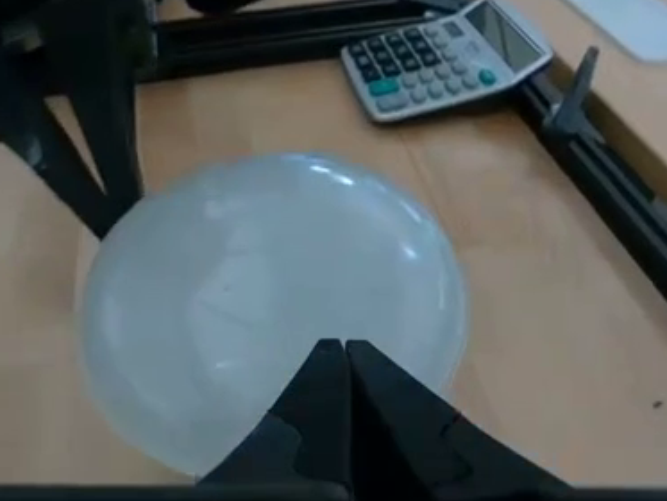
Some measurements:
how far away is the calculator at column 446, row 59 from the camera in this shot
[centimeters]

48.1

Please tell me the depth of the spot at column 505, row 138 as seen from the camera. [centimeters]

45.0

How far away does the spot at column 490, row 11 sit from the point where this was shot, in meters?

0.499

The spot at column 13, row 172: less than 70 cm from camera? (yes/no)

Yes

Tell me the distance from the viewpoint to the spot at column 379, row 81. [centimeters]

47.1

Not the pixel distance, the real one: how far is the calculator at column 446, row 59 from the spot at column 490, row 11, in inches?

2.5

